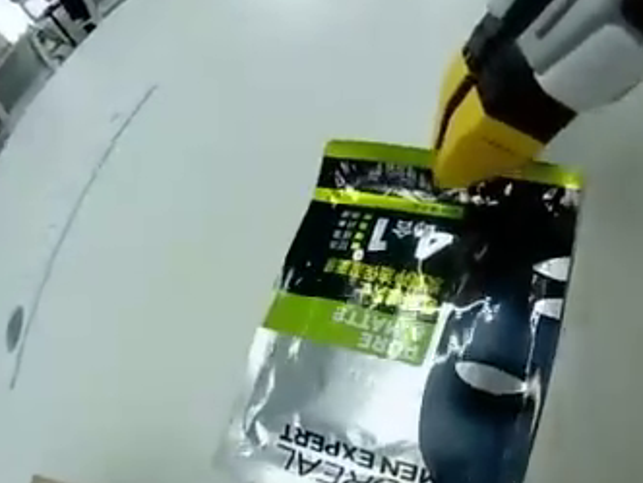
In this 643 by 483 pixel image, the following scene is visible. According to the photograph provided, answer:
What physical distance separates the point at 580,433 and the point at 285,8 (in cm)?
38.6

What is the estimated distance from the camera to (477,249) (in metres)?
0.153

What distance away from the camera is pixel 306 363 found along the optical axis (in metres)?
0.157

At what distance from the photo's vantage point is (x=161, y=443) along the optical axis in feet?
0.559

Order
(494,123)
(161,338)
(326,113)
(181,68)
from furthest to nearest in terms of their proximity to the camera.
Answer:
(181,68)
(326,113)
(161,338)
(494,123)

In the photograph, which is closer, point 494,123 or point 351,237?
point 494,123

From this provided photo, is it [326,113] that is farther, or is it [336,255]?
[326,113]

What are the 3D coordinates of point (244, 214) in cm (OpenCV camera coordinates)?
(-4.0, -1.5, 21.2)

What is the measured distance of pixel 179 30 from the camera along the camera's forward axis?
426mm

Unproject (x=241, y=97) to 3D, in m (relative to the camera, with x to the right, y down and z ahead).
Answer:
(-0.060, -0.102, 0.274)

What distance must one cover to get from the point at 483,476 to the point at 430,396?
3.4cm

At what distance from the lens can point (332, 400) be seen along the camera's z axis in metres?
0.146

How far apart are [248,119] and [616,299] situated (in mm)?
229

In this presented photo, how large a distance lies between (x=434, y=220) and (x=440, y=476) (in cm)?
10.1

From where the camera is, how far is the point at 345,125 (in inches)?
8.54

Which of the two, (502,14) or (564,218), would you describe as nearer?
(502,14)

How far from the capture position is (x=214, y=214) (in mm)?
223

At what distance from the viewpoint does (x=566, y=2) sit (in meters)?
0.082

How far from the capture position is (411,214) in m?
0.172

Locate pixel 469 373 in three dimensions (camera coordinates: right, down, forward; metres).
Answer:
(0.052, 0.046, 0.131)

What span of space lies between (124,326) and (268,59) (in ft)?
0.681

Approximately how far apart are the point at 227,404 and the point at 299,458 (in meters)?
0.042

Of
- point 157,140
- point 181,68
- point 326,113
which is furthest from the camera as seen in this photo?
point 181,68
